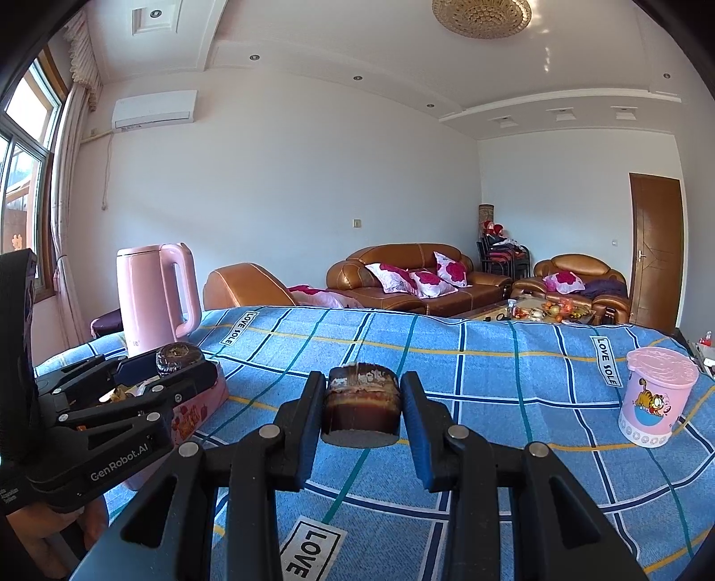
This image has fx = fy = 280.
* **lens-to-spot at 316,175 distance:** 2.5 m
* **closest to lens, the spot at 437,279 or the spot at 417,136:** the spot at 437,279
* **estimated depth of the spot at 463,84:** 2.3 m
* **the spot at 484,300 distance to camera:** 2.7 m
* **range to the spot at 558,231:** 3.1 m
